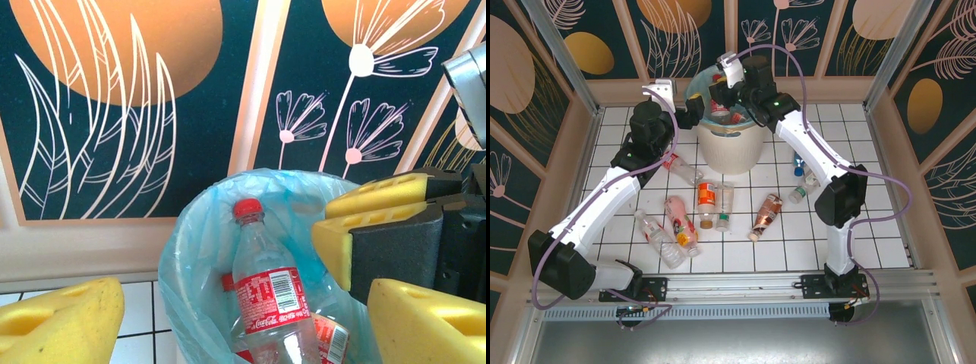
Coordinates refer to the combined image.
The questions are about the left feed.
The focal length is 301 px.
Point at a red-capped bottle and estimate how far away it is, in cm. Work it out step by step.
Location: (265, 296)
Edge pixels: (236, 291), (299, 277)
Size in the image = √((299 − 236)² + (291 − 277)²) = 65 px
True size ≈ 6.0 cm
Distance from the camera = focal length × true size / size in the image = 301 × 6.0 / 65 = 27.8 cm
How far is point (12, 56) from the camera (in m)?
0.344
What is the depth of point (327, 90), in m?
0.471
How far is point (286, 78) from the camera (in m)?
0.443
